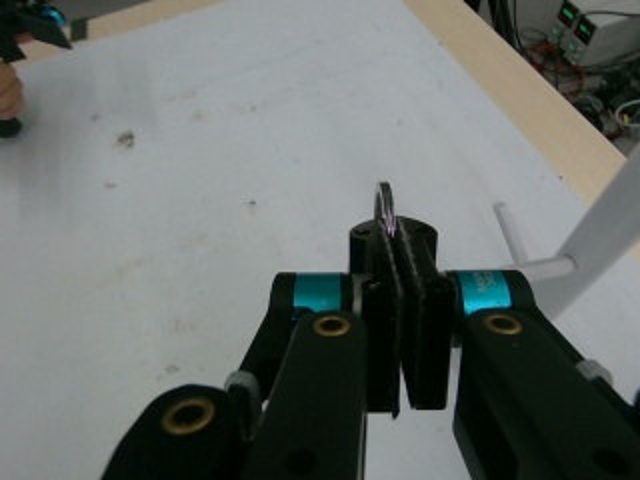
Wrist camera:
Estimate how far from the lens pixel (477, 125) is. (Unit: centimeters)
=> roughly 39.5 centimeters
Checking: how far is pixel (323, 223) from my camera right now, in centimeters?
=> roughly 36.0 centimeters
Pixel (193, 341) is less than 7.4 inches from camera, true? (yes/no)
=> no
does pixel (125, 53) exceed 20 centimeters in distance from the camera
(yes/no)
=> yes
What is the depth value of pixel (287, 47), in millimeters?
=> roughly 483 millimeters
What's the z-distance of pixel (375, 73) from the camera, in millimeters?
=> roughly 446 millimeters
